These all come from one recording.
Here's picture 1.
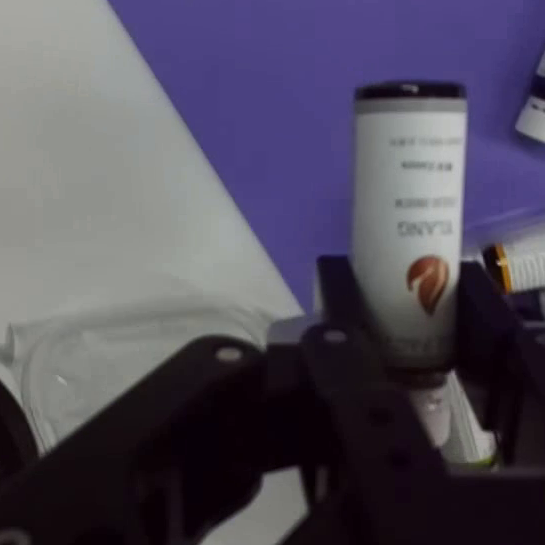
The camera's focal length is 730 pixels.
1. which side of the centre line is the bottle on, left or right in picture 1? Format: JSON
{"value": "right"}
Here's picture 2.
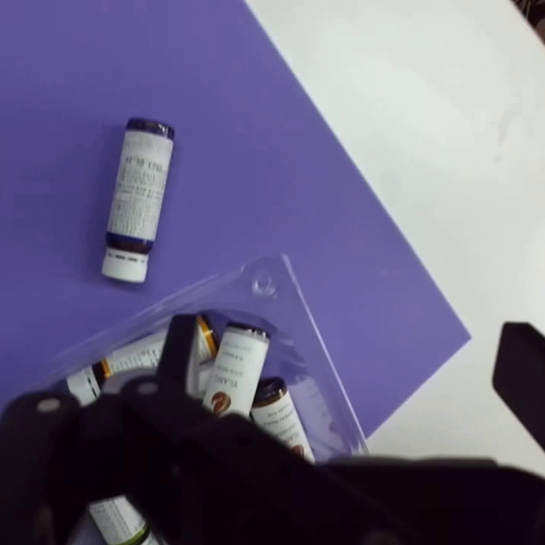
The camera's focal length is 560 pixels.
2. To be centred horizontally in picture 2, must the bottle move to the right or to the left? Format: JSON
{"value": "right"}
